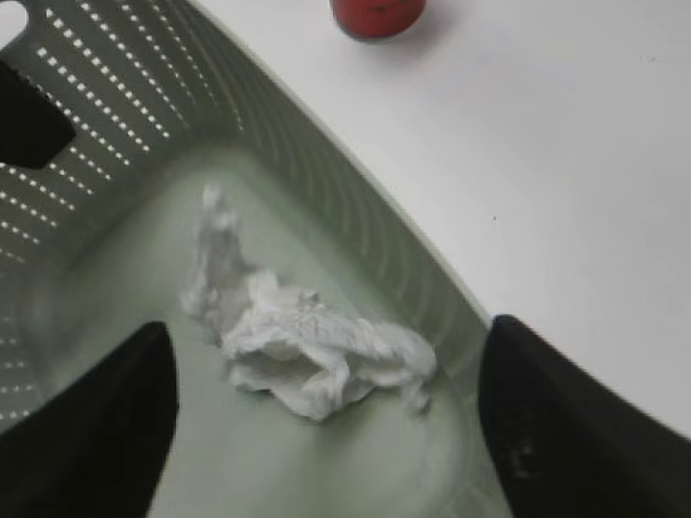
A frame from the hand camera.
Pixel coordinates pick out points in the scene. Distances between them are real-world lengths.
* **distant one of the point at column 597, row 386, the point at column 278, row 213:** The point at column 278, row 213
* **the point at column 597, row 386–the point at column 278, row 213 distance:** 24 centimeters
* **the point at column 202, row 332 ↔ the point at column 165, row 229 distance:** 6 centimeters
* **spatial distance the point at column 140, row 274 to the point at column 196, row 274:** 4 centimeters
